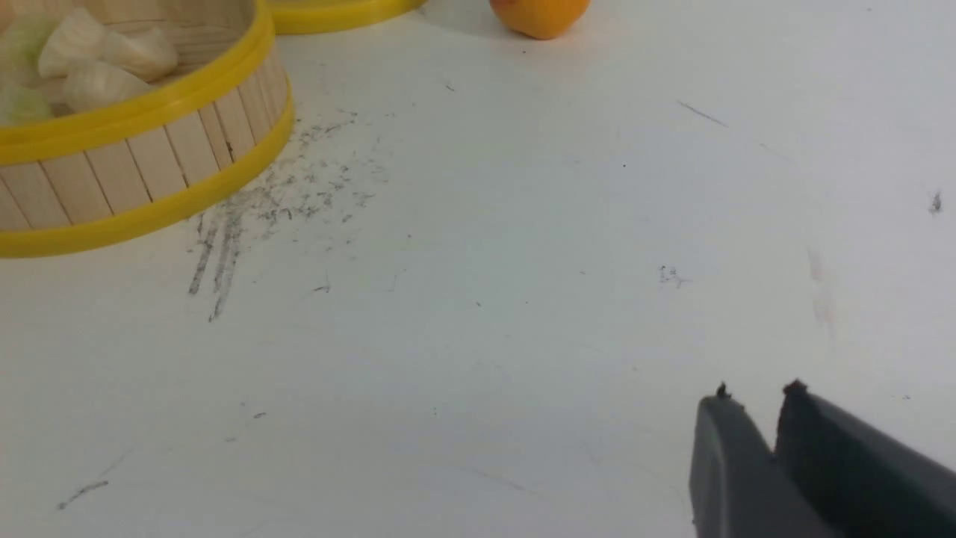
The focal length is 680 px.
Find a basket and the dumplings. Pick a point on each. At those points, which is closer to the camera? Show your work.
Basket: pixel (150, 160), depth ≈ 32.3 cm
Dumplings: pixel (98, 83), depth ≈ 38.3 cm
Comparison: 32.3 < 38.3
Closer: basket
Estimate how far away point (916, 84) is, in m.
0.429
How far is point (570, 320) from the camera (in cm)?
29.2
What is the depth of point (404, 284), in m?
0.313
